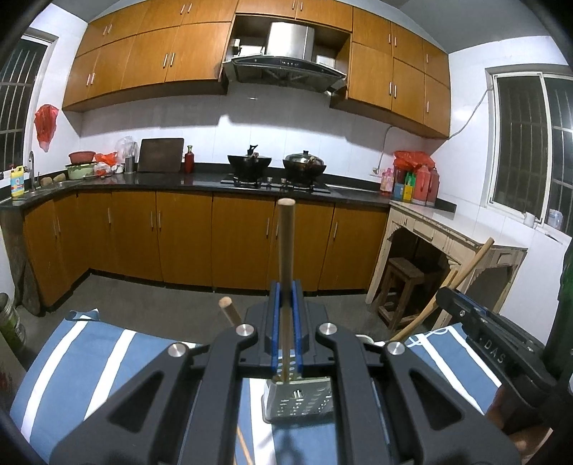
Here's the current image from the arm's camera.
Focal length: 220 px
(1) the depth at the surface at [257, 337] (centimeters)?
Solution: 7.5cm
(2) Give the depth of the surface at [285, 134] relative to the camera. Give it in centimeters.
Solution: 170.0cm
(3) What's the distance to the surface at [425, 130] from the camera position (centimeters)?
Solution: 157.2cm
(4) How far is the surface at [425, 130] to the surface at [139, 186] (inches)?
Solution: 92.7in
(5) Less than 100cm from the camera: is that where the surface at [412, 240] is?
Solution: no
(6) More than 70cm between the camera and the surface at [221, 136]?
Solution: yes
